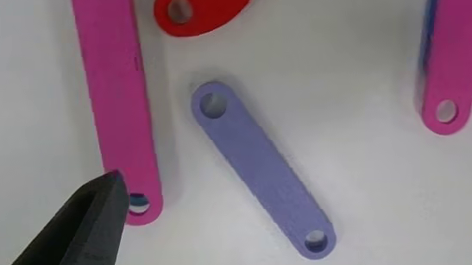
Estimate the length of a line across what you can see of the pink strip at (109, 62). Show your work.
Real span: about 2.1 cm
Edges: (85, 67), (142, 57)
Apparent span = sqrt((142 - 85)^2 + (67 - 57)^2) = 58 px
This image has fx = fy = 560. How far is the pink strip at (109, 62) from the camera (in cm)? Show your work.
Depth = focal length * real span / apparent span = 560 * 2.1 / 58 = 20.3 cm
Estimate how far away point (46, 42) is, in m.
0.204
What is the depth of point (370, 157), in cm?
23.5
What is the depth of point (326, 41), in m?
0.217
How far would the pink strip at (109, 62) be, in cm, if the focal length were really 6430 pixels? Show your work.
Depth = focal length * real span / apparent span = 6430 * 2.1 / 58 = 232.8 cm
